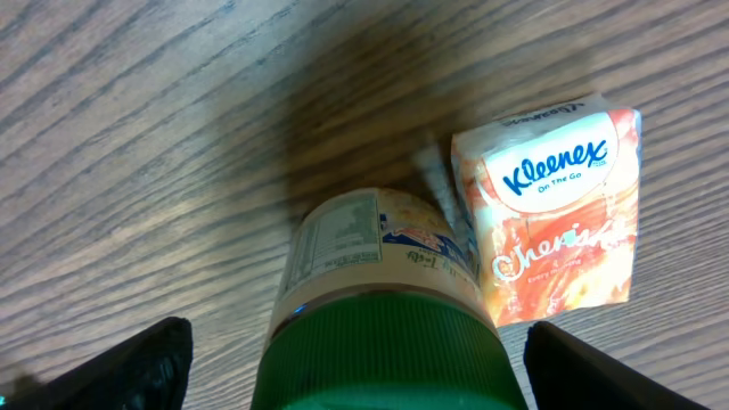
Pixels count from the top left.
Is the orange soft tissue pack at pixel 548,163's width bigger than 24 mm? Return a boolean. true
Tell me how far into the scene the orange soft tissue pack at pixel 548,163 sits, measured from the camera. 11.3 cm
